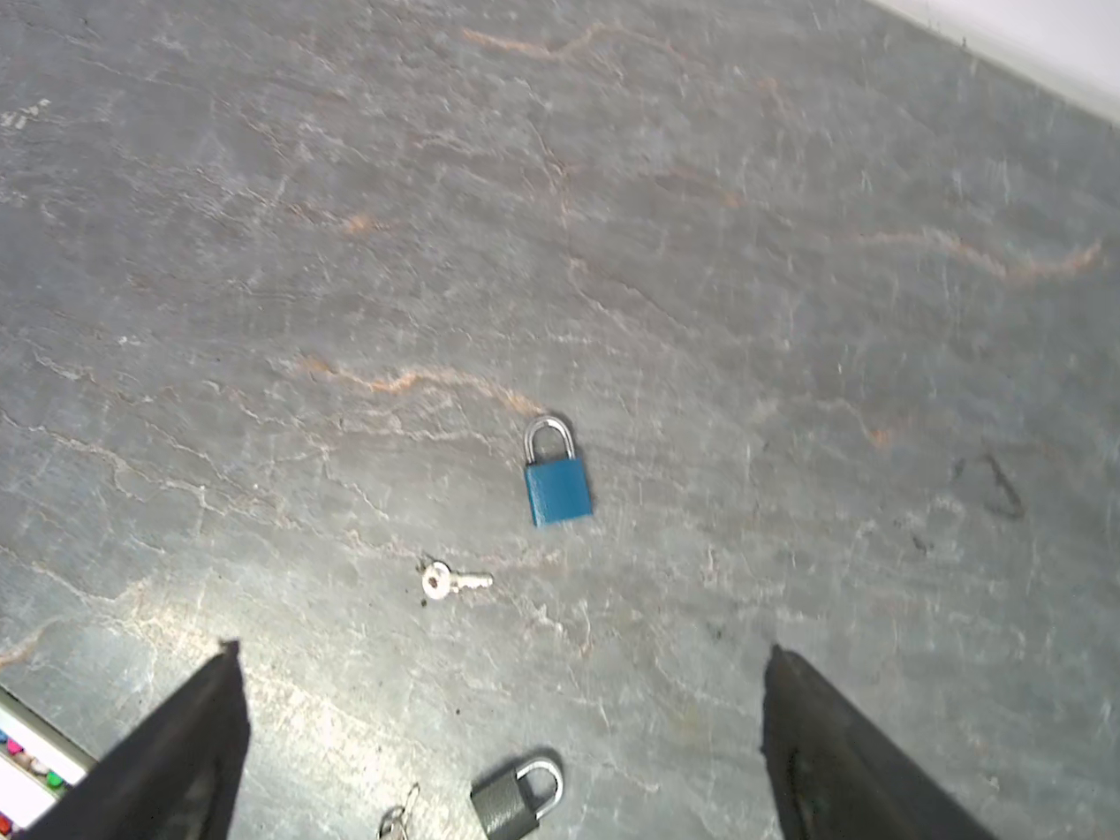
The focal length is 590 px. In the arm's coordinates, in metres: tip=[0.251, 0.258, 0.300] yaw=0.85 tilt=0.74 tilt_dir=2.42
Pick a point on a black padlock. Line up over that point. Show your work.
Black padlock: at (503, 806)
Spot straight below the gripper: (494, 567)
Gap right in the picture ≈ 0.005 m
Gap up in the picture ≈ -0.118 m
Picture right, in the arm's axes = (cos(yaw), sin(yaw)) = (cos(0.85), sin(0.85)) = (0.660, 0.751)
Picture up, in the arm's axes = (-sin(yaw), cos(yaw)) = (-0.751, 0.660)
Move = gap right × picture right + gap up × picture up = 0.005 × (0.660, 0.751) + (-0.118) × (-0.751, 0.660) = (0.092, -0.074) m
Target = tip + move = (0.251, 0.258) + (0.092, -0.074) = (0.343, 0.184) m
Distance to move = √(0.092² + (-0.074)²) = 0.118 m
Lined up already (within 0.02 m)? 0.118 ≥ 0.02, so no
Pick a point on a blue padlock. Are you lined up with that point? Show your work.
Blue padlock: at (561, 502)
Spot straight below the gripper: (494, 567)
Gap right in the picture ≈ 0.042 m
Gap up in the picture ≈ 0.037 m
Picture right, in the arm's axes = (cos(yaw), sin(yaw)) = (cos(0.85), sin(0.85)) = (0.660, 0.751)
Picture up, in the arm's axes = (-sin(yaw), cos(yaw)) = (-0.751, 0.660)
Move = gap right × picture right + gap up × picture up = 0.042 × (0.660, 0.751) + 0.037 × (-0.751, 0.660) = (0.000, 0.056) m
Target = tip + move = (0.251, 0.258) + (0.000, 0.056) = (0.251, 0.314) m
Distance to move = √(0.000² + 0.056²) = 0.056 m
Lined up (within 0.02 m)? 0.056 ≥ 0.02, so no
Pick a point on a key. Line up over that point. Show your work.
Key: at (443, 582)
Spot straight below the gripper: (494, 567)
Gap right in the picture ≈ -0.032 m
Gap up in the picture ≈ -0.008 m
Picture right, in the arm's axes = (cos(yaw), sin(yaw)) = (cos(0.85), sin(0.85)) = (0.660, 0.751)
Picture up, in the arm's axes = (-sin(yaw), cos(yaw)) = (-0.751, 0.660)
Move = gap right × picture right + gap up × picture up = -0.032 × (0.660, 0.751) + (-0.008) × (-0.751, 0.660) = (-0.015, -0.029) m
Target = tip + move = (0.251, 0.258) + (-0.015, -0.029) = (0.236, 0.229) m
Distance to move = √((-0.015)² + (-0.029)²) = 0.033 m
Lined up already (within 0.02 m)? 0.033 ≥ 0.02, so no
